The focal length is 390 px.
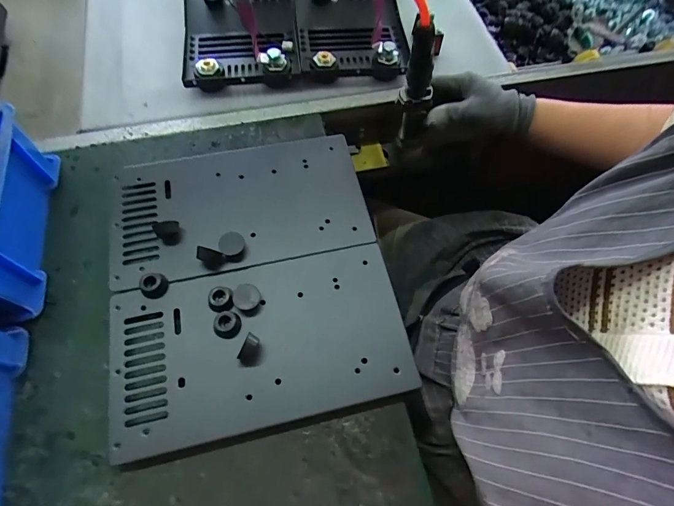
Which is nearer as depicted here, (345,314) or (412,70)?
(345,314)

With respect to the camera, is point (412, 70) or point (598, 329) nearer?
point (598, 329)

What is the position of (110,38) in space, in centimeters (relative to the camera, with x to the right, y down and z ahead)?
(-32.3, -30.6, 54.8)

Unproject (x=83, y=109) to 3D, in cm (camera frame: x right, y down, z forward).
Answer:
(-31.9, -18.1, 48.6)

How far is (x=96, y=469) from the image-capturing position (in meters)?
0.32

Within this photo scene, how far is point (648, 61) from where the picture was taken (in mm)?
590

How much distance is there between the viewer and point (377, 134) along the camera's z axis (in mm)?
562

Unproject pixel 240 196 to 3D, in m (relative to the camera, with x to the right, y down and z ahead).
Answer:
(-0.105, -0.061, 0.420)

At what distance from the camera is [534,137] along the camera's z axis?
1.563ft

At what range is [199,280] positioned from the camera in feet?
1.24

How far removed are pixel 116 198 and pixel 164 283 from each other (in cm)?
12.1

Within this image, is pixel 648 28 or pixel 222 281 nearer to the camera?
pixel 222 281

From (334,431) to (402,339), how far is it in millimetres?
101

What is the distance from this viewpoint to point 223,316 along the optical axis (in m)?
0.35

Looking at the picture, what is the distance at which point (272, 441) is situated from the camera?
1.098 feet

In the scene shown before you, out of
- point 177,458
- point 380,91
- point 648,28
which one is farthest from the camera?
point 648,28

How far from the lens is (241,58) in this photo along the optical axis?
20.67 inches

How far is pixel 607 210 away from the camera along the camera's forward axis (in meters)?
0.26

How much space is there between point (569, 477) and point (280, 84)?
497mm

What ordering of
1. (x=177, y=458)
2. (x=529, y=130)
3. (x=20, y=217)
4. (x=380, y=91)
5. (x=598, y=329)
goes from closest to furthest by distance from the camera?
(x=598, y=329) < (x=177, y=458) < (x=20, y=217) < (x=529, y=130) < (x=380, y=91)

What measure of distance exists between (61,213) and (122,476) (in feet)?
0.92

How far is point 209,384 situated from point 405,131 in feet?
1.21

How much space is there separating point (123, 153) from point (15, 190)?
0.397 ft
